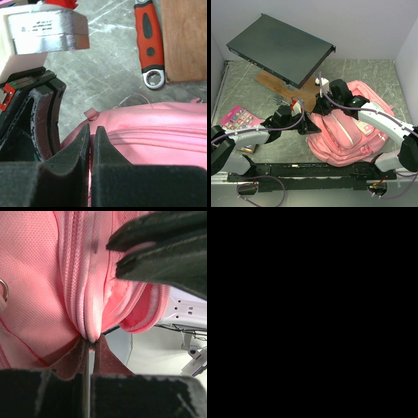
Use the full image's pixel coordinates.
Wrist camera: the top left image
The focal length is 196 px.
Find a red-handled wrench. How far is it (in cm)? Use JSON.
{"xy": [149, 43], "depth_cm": 29.0}
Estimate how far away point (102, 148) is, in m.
0.096
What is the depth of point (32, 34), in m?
0.117
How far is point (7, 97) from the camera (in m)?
0.129
